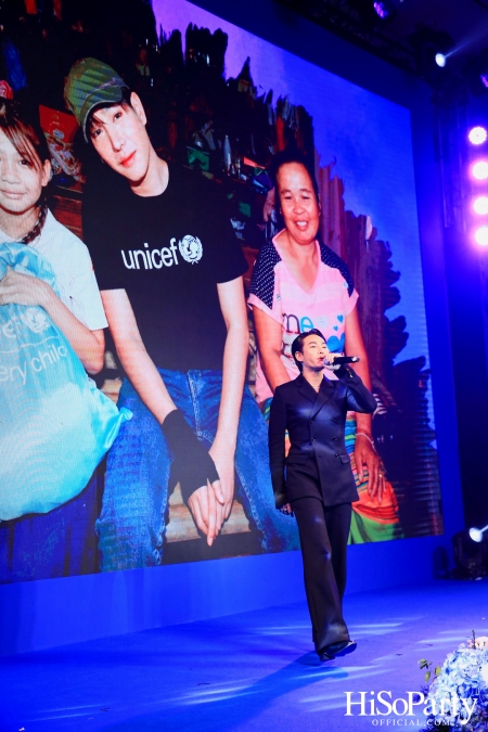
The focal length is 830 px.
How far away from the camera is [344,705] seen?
2.86 m

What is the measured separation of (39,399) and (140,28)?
105 inches

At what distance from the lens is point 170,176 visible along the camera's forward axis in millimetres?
5602

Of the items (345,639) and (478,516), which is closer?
(345,639)

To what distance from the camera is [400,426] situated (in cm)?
709

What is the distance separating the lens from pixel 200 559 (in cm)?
532

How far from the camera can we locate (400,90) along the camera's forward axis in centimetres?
782

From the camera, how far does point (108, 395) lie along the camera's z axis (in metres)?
4.97

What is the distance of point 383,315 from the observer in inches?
282

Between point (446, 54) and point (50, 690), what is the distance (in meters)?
6.66

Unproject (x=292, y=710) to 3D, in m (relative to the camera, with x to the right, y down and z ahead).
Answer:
(0.17, 1.18, 2.83)

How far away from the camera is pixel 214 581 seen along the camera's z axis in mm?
5387

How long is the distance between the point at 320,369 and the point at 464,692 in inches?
91.8

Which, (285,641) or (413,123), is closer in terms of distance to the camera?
(285,641)

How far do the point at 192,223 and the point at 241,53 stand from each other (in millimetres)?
1544

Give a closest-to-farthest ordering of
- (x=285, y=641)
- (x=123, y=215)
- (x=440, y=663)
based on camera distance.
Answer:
(x=440, y=663) < (x=285, y=641) < (x=123, y=215)

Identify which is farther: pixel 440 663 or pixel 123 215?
pixel 123 215

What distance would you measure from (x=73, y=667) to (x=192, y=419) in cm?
195

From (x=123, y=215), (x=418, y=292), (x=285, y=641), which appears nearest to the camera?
(x=285, y=641)

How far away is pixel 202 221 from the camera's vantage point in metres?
5.71

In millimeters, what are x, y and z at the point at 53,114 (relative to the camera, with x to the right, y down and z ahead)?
(-1144, -1512, 4965)

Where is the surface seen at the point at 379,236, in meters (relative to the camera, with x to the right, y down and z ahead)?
(1.19, -1.14, 7.27)

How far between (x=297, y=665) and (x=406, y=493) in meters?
3.61
